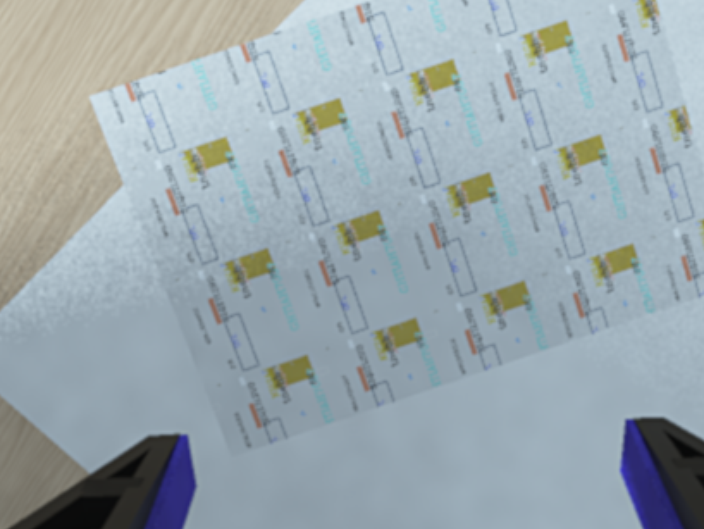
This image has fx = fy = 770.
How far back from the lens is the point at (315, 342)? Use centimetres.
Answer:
43
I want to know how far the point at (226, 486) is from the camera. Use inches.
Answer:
18
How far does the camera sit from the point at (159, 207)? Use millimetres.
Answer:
416
